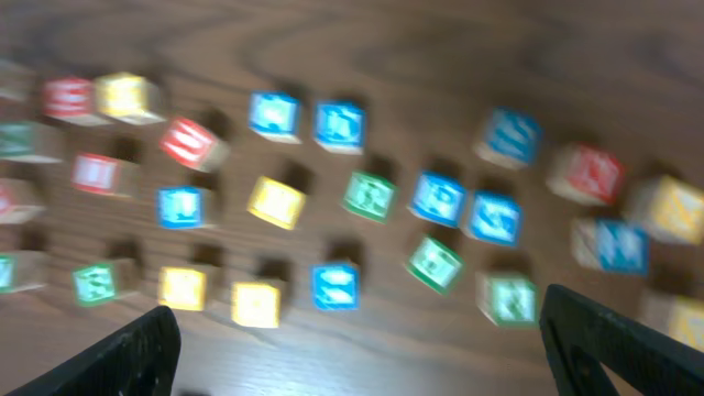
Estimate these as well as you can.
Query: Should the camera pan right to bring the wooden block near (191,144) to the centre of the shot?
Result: No.
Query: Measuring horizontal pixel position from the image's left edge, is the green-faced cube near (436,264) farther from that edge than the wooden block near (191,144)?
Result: Yes.
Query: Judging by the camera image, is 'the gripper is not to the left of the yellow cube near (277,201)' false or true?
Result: True.
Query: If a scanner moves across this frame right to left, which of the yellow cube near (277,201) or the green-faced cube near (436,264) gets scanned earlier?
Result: The green-faced cube.
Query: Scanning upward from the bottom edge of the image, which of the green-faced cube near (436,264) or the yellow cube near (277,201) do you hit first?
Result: The green-faced cube.
